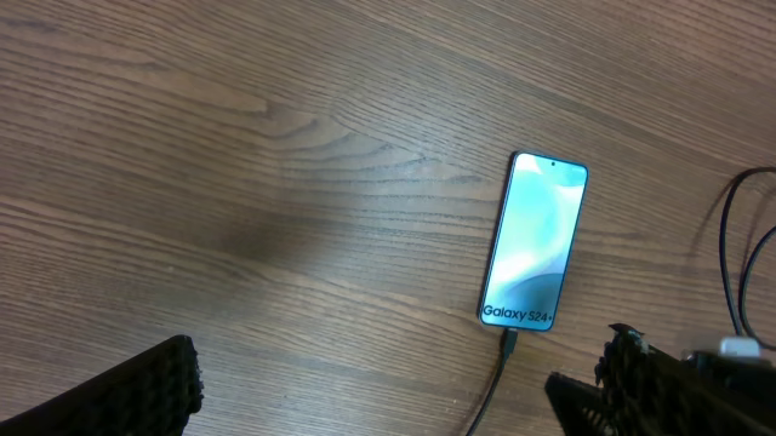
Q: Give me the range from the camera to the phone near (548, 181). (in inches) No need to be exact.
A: 14 in, roughly.
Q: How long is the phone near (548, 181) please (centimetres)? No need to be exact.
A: Roughly 16 cm.
